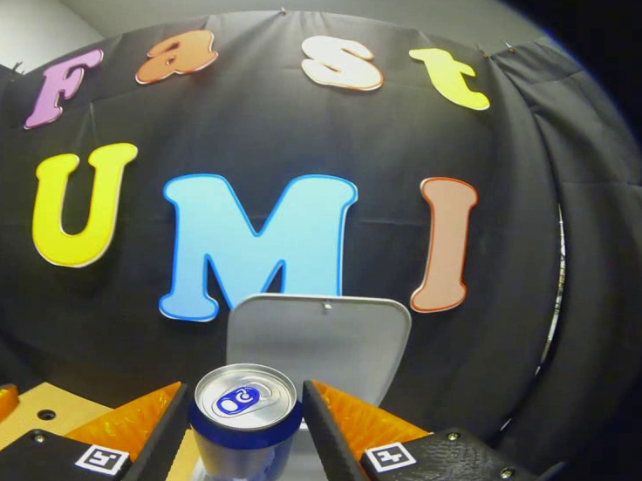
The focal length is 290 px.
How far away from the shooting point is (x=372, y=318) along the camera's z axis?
0.821 ft

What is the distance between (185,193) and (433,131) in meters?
0.52

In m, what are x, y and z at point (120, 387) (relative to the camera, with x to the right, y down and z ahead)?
(-0.419, 0.369, 0.412)

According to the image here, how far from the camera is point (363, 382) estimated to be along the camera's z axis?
0.849 feet

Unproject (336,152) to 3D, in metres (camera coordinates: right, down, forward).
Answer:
(0.035, -0.181, 0.486)

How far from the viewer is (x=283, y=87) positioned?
19.17 inches

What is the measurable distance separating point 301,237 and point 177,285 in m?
0.24

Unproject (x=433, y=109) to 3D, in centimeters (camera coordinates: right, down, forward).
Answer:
(27.6, -33.3, 53.0)

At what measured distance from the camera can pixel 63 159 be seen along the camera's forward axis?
385 mm

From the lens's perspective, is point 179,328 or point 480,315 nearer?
point 179,328

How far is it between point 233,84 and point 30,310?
764 millimetres

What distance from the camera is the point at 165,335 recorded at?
43.0 cm

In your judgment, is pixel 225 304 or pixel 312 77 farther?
pixel 312 77

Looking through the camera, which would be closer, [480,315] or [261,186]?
[261,186]

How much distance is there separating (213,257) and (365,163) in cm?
33.2

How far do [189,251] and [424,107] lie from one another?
596 millimetres

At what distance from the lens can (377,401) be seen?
0.26 meters

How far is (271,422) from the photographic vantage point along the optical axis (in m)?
0.11

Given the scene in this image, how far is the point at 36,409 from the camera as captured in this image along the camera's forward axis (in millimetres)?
272

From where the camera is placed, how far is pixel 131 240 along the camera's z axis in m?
0.42

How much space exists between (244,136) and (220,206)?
0.16 metres
